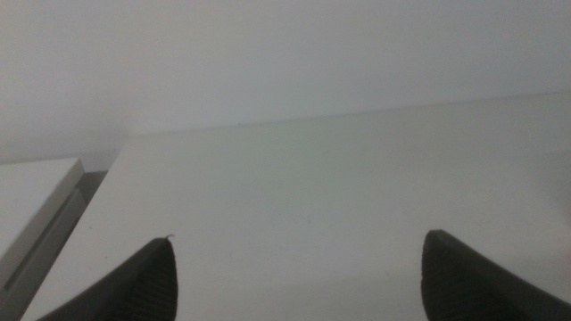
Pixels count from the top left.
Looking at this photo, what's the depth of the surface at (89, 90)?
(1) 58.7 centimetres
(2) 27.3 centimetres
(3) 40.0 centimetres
1
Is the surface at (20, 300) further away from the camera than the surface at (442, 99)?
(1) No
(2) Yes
1
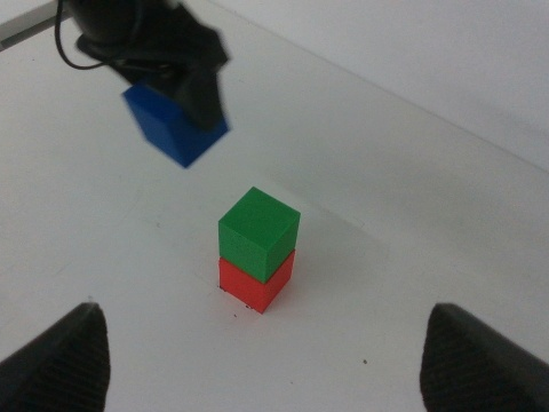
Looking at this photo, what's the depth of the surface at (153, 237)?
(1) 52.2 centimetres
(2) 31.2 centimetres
1
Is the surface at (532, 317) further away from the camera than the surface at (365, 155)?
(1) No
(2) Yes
1
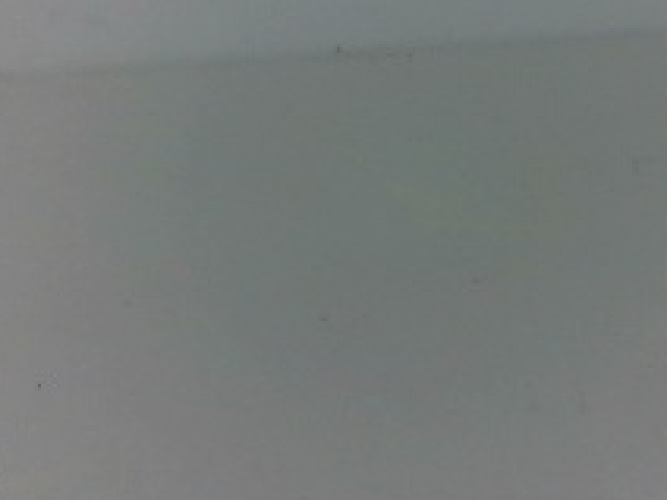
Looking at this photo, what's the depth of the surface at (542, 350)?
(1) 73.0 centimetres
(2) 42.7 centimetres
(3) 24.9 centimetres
2
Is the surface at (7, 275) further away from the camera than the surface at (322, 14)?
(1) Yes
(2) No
2
